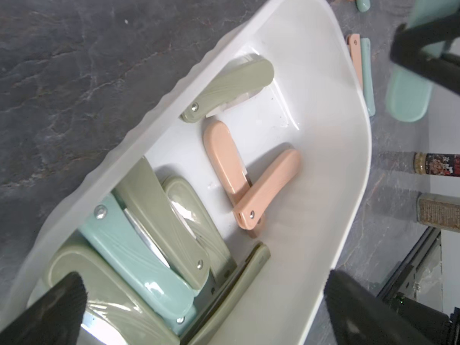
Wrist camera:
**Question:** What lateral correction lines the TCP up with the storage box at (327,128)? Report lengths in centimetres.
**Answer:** 11.4 centimetres to the right to line up with the storage box at (327,128).

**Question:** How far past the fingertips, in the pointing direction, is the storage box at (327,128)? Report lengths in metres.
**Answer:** About 0.151 metres, forward only.

